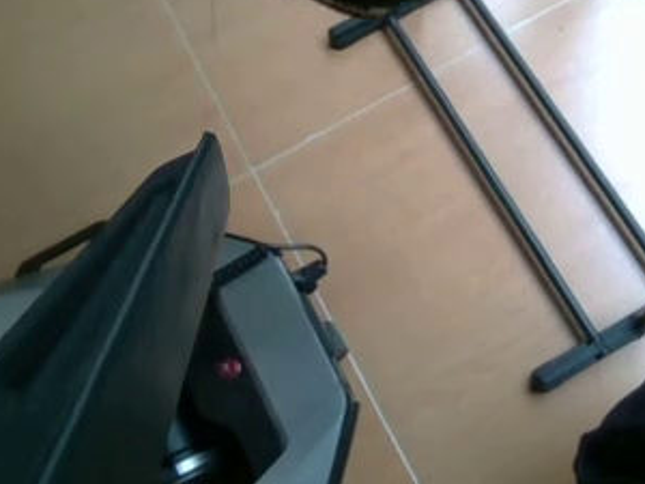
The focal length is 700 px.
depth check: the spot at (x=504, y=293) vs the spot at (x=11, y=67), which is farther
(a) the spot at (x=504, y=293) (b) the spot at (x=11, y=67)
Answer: b
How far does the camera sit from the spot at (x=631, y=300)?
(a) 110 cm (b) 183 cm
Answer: a
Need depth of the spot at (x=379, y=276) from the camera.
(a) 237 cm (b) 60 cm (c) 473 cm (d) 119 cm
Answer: d
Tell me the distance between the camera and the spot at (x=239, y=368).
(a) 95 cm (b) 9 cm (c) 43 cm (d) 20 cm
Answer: a
